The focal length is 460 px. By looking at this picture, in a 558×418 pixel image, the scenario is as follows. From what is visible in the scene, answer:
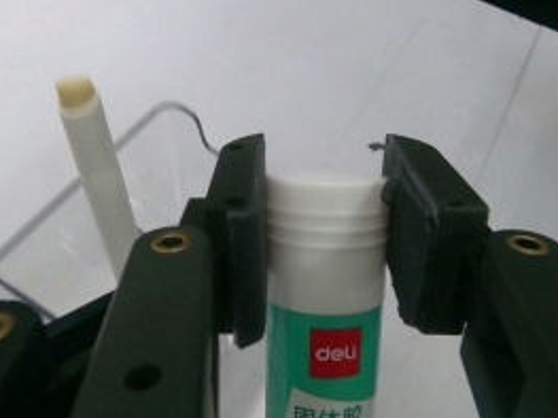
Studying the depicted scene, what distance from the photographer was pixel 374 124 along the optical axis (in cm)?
32.3

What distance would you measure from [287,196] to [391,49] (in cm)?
31.4

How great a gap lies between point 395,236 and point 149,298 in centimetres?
5.1

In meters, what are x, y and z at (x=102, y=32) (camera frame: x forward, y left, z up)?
(0.342, 0.128, 0.129)

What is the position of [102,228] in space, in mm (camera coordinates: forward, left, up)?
(160, 61, -7)

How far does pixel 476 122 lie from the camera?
335 millimetres

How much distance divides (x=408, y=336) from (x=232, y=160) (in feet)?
0.59

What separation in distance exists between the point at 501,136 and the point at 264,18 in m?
0.20

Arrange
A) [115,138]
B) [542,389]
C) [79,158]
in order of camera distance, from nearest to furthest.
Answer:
[542,389] < [79,158] < [115,138]

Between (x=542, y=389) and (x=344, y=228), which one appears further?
(x=344, y=228)

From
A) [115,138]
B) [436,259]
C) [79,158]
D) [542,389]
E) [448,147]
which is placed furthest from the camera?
[448,147]

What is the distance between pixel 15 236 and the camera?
252 millimetres

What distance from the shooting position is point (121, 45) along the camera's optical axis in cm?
33.7

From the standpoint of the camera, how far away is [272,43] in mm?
356

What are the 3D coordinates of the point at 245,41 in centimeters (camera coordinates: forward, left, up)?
(35.4, 2.6, 12.8)

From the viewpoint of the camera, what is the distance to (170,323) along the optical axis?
0.202ft

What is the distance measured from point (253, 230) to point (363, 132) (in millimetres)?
250

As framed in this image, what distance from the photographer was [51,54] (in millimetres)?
325

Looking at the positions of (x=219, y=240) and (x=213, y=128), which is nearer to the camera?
(x=219, y=240)

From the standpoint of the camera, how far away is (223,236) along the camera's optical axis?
82 mm

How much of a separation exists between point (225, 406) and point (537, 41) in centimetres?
39.0

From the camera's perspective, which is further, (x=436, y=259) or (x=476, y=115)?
(x=476, y=115)

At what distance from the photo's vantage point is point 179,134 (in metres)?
0.30
